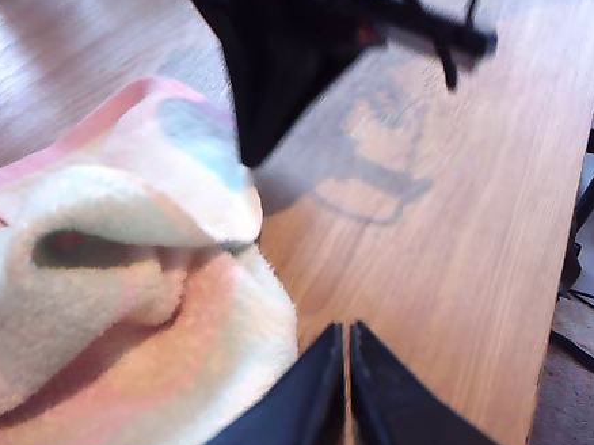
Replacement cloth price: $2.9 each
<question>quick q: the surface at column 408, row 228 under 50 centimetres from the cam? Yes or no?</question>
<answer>yes</answer>
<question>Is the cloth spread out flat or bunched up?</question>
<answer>It is bunched up, with loose folds in it.</answer>
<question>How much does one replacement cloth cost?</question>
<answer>$2.9</answer>
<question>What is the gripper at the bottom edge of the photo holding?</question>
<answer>It doesn't appear to be holding anything.</answer>
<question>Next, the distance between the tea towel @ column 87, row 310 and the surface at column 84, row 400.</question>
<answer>Straight line: 4.2 centimetres.</answer>
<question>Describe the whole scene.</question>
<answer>A soft, pastel-coloured cloth lies in folds on a brown wooden surface. A blurry black object reaches in from the top, and dark gripper tips show at the bottom edge. Some dark cables or parts can be seen beyond the right edge of the surface.</answer>
